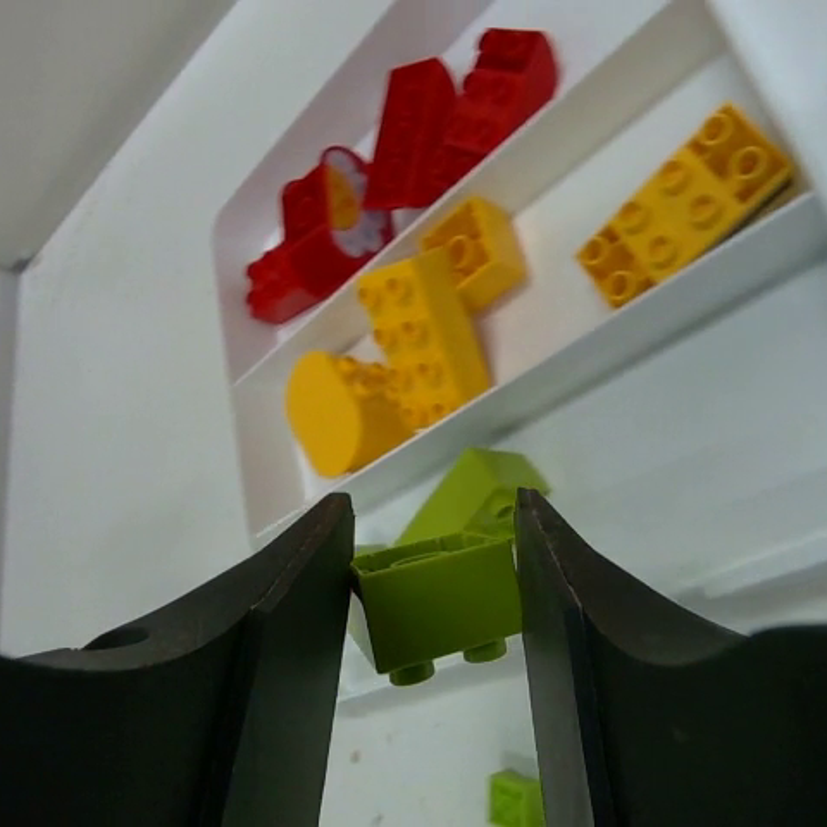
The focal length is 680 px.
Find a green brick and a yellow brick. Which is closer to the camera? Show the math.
Green brick: pixel (478, 491), depth ≈ 22.4 cm
Yellow brick: pixel (478, 240), depth ≈ 25.7 cm
Depths: 22.4 < 25.7
Answer: green brick
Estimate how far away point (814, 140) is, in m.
0.196
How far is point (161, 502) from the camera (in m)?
0.451
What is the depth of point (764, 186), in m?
0.184
